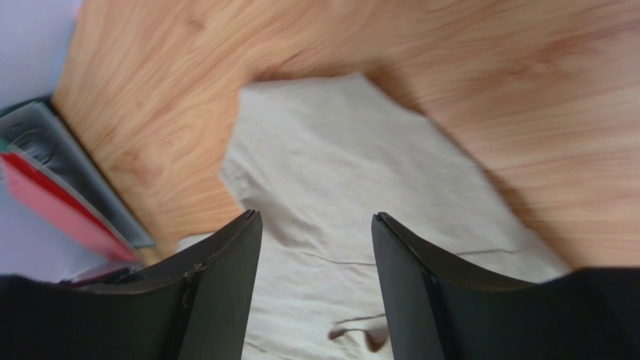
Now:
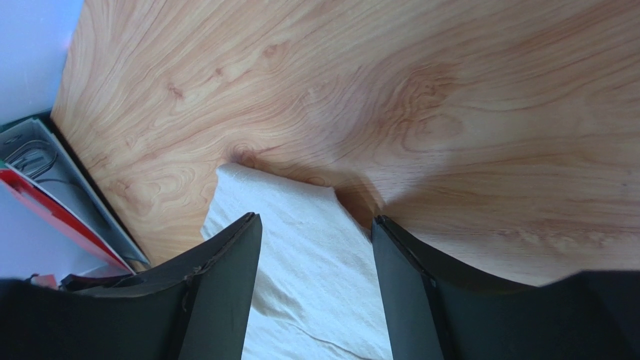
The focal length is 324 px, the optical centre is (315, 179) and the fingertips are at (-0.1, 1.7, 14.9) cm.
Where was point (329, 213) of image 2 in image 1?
[354, 101]
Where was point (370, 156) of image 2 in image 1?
[391, 31]
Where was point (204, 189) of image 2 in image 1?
[221, 129]
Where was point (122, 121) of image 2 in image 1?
[135, 78]
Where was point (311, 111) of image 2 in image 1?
[335, 1]
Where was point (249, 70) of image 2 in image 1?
out of view
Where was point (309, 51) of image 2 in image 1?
out of view
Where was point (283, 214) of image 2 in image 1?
[308, 119]
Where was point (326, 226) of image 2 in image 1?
[351, 120]
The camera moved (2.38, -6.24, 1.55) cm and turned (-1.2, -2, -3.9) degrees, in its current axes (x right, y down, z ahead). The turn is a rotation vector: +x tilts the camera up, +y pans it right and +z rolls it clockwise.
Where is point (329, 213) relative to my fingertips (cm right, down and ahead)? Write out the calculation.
Same point in image 1: (354, 101)
Lens distortion: small
Without the rotation = (354, 101) rotated by (1.2, 2, 3.9) degrees = (371, 97)
Parallax in y = 97 - 213 = -116 px
Pixels from centre = 97 - 179 = -82 px
Depth = (focal length * move down - pixels from centre * move ahead) / parallax = (324 * (-6.24) - (-82) * 1.55) / (-116) = (-2021.76 - (-127.1)) / (-116) = -1894.66 / (-116) = 16.3 cm
Right of the camera = (x - centre x) * depth / focal length = (329 - 315) * 16.3 / 324 = 0.7 cm
Down from the camera = (y - centre y) * depth / focal length = (213 - 179) * 16.3 / 324 = 1.7 cm
From the fingertips = (right, down, depth) - fingertips = (0.7, 1.7, 16.3) - (-0.1, 1.7, 14.9) = (0.8, 0.0, 1.4) cm
Between the fingers? maybe
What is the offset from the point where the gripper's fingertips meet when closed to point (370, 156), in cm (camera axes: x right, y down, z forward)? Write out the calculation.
Same point in image 1: (391, 31)
Lens distortion: small
Without the rotation = (391, 31) rotated by (1.2, 2, 3.9) degrees = (414, 27)
Parallax in y = 27 - 156 = -129 px
Pixels from centre = 27 - 179 = -152 px
Depth = (focal length * move down - pixels from centre * move ahead) / parallax = (324 * (-6.24) - (-152) * 1.55) / (-129) = (-2021.76 - (-235.6)) / (-129) = -1786.16 / (-129) = 13.8 cm
Right of the camera = (x - centre x) * depth / focal length = (370 - 315) * 13.8 / 324 = 2.3 cm
Down from the camera = (y - centre y) * depth / focal length = (156 - 179) * 13.8 / 324 = -1.0 cm
From the fingertips = (right, down, depth) - fingertips = (2.3, -1.0, 13.8) - (-0.1, 1.7, 14.9) = (2.4, -2.7, -1.1) cm
Between the fingers? no
